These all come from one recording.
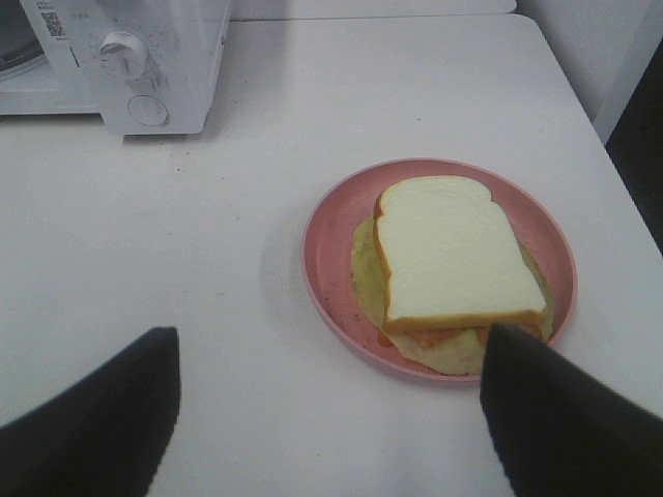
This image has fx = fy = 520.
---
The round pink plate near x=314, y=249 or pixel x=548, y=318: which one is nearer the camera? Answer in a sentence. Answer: Between the round pink plate near x=314, y=249 and pixel x=548, y=318, the one closer to the camera is pixel x=548, y=318.
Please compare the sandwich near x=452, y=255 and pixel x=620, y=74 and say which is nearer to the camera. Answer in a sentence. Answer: Between pixel x=620, y=74 and the sandwich near x=452, y=255, the nearer to the camera turns out to be the sandwich near x=452, y=255.
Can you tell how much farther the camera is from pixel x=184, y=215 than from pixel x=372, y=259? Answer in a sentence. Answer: Seen from the camera, pixel x=184, y=215 lies further off than pixel x=372, y=259 by about 6.5 cm.
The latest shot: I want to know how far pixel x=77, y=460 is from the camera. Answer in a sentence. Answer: Seen from the camera, pixel x=77, y=460 lies at a depth of 7.3 cm.
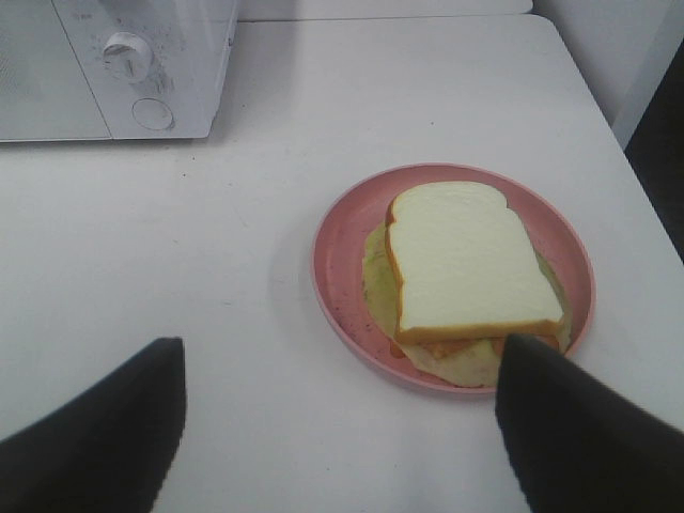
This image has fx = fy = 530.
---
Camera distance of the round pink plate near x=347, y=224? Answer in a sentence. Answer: The camera sees the round pink plate near x=347, y=224 at a depth of 45.1 cm.
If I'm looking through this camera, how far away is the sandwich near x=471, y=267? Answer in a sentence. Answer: Relative to the camera, the sandwich near x=471, y=267 sits at a depth of 37.4 cm.
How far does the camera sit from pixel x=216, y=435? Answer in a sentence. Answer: Seen from the camera, pixel x=216, y=435 lies at a depth of 35.2 cm.
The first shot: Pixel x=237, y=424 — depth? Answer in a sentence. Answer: Judging by eye, pixel x=237, y=424 is 35.1 cm from the camera.
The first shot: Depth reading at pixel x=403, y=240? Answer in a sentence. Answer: The depth at pixel x=403, y=240 is 38.4 cm.
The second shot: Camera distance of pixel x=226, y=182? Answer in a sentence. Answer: Measured from the camera, pixel x=226, y=182 is 50.1 cm away.
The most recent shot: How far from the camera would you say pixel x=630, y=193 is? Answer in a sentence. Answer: Seen from the camera, pixel x=630, y=193 lies at a depth of 48.7 cm.
